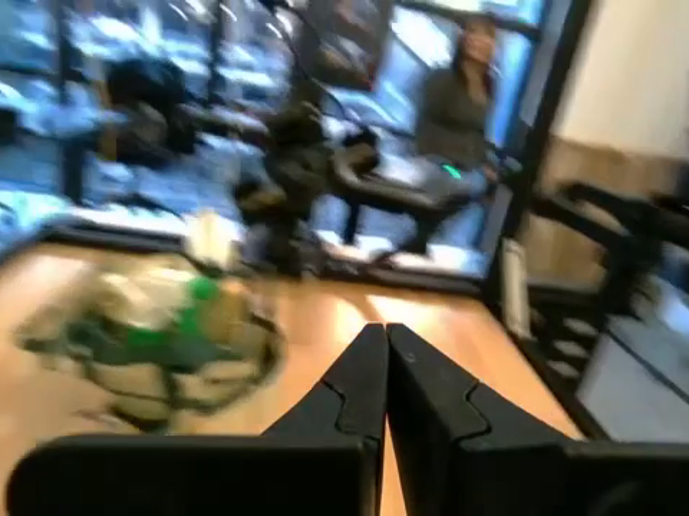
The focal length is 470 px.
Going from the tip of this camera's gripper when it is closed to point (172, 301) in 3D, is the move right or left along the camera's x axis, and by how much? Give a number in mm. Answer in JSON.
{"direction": "left", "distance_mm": 130}

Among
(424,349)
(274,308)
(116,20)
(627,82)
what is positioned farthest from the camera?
(627,82)

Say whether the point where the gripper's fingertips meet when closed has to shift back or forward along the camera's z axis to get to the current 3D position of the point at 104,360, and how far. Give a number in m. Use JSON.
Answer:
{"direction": "forward", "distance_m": 0.174}

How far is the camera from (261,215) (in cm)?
56.9

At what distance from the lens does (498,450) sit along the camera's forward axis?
0.048 meters

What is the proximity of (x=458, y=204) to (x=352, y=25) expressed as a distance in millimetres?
997

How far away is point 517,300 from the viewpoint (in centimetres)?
72.7

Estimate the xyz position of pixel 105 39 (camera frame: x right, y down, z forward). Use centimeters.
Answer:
(-144.5, -132.3, 277.7)

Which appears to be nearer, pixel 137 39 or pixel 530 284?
pixel 530 284

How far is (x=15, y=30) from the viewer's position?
8.868 ft

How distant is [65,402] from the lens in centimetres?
40.5

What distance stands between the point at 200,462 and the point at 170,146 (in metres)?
3.101

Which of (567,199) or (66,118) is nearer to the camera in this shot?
(567,199)

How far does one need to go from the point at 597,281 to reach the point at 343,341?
55.9 cm

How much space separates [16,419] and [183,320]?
20.3 centimetres

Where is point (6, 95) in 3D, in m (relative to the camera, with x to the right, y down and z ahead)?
(-2.011, -0.969, 2.717)

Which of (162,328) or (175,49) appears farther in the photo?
(175,49)

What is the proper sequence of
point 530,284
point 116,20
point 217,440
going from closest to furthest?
point 217,440 → point 530,284 → point 116,20

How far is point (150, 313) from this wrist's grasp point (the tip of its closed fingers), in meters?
0.261

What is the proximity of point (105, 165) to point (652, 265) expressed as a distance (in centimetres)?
284.5

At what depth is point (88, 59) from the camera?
9.154 feet

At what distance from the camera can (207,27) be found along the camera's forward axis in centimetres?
277.3

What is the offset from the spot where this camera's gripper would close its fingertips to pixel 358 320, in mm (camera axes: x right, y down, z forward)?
(10, 67, 543)

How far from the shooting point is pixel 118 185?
2829 millimetres

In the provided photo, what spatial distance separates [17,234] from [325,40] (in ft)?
3.605

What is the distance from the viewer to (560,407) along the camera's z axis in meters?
0.546

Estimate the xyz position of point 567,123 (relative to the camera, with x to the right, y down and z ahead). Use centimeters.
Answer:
(157.0, -94.4, 328.0)
